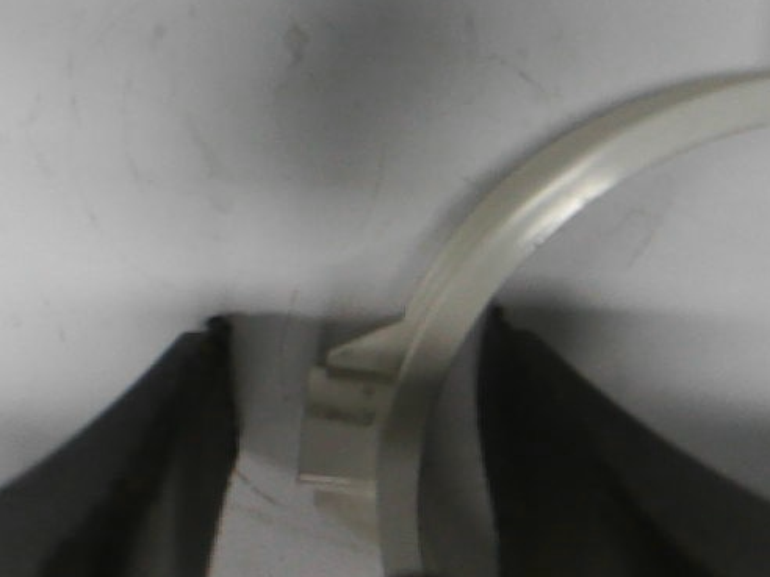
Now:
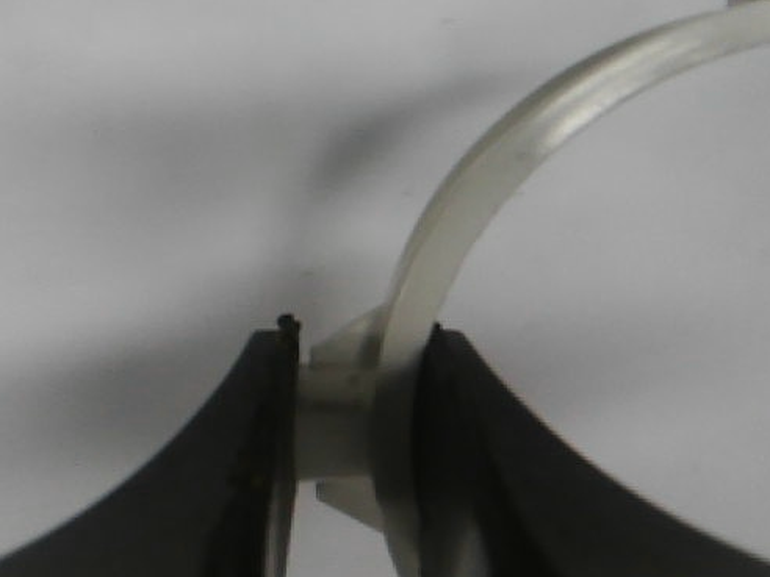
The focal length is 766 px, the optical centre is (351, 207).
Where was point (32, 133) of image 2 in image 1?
out of view
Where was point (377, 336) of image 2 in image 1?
moved
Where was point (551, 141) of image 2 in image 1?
moved
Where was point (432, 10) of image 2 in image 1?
out of view
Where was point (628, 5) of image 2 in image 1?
out of view
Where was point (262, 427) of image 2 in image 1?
on the gripper
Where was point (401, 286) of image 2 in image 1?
moved
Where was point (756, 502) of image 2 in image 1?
out of view
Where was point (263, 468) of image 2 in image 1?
on the gripper
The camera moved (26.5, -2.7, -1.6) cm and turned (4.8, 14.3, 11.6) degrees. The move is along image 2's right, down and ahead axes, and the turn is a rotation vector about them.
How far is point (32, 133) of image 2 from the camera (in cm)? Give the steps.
Same point in image 1: out of view, so can't triangulate
Estimated depth ~ 18.6 cm
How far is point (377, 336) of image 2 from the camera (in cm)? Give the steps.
Same point in image 1: it moved, so can't triangulate
Estimated depth ~ 12.3 cm
